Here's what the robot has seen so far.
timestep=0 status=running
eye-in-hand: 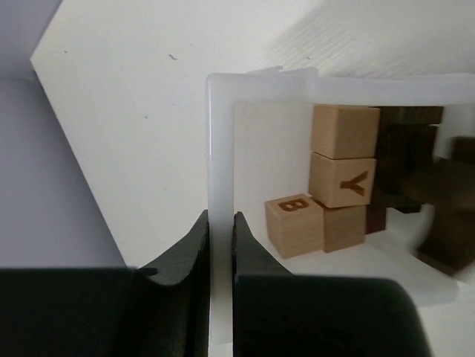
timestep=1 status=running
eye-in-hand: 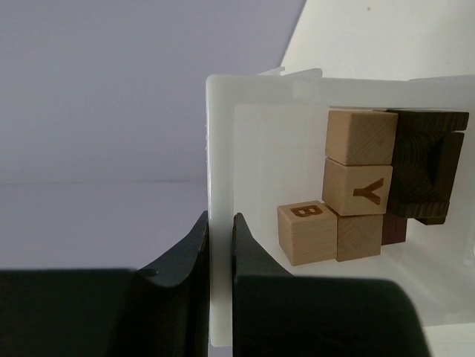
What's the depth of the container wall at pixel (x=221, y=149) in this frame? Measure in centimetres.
Around 10.8 cm.
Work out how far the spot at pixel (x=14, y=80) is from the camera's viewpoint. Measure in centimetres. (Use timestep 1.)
Depth: 47.6 cm.
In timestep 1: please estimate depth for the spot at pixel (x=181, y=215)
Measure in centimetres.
It's 72.3 cm away.
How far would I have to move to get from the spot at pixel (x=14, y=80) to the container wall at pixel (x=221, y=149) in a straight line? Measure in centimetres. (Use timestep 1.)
Best guess: 53.9 cm.
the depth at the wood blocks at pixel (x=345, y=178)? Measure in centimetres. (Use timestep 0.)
18.9 cm.
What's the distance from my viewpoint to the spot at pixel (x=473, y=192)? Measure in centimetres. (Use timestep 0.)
I'd estimate 15.2 cm.
